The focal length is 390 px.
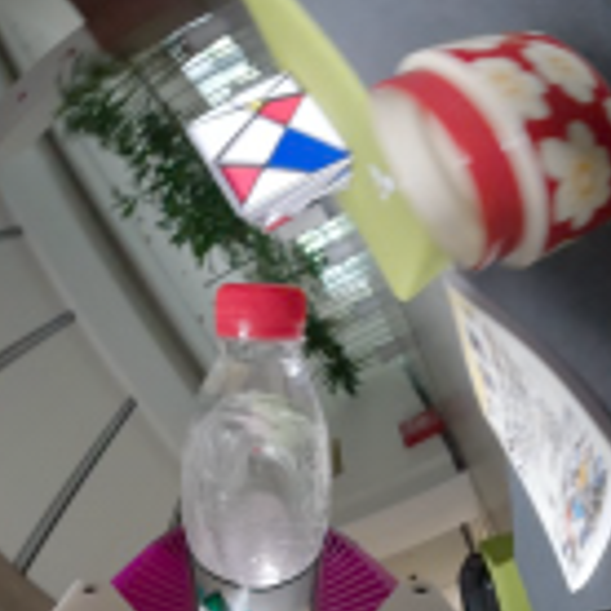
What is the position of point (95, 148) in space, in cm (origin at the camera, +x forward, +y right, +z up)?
(572.3, -352.8, 297.5)

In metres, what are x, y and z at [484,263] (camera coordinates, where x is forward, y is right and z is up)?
(0.133, 0.067, 0.018)

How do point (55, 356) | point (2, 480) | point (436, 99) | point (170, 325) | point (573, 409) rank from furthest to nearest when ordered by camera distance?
point (170, 325) > point (55, 356) > point (2, 480) > point (573, 409) > point (436, 99)

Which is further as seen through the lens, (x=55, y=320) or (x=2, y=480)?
(x=55, y=320)

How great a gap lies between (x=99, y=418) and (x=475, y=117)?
156.89 inches

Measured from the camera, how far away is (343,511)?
14.412 feet

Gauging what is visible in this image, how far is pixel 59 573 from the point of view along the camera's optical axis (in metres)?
1.866

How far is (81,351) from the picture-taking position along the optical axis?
3549 mm

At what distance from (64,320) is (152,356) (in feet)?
4.843

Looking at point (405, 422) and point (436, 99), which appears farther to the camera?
point (405, 422)

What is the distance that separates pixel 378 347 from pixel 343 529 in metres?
3.158

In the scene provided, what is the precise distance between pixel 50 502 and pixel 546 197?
10.797ft

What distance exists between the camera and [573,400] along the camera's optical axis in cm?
22.7

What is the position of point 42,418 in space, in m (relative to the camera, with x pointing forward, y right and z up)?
(2.604, -2.202, -0.874)

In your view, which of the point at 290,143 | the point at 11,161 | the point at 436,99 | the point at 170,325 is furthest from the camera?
the point at 170,325

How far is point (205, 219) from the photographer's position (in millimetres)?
3344

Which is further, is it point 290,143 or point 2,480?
point 2,480

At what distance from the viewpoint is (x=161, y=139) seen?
10.705 ft

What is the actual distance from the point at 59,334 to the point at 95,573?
2.359 meters

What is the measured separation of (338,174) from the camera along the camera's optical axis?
659mm

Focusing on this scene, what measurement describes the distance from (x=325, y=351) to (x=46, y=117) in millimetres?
5379

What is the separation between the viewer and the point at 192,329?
621.2cm

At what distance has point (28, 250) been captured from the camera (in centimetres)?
340.9
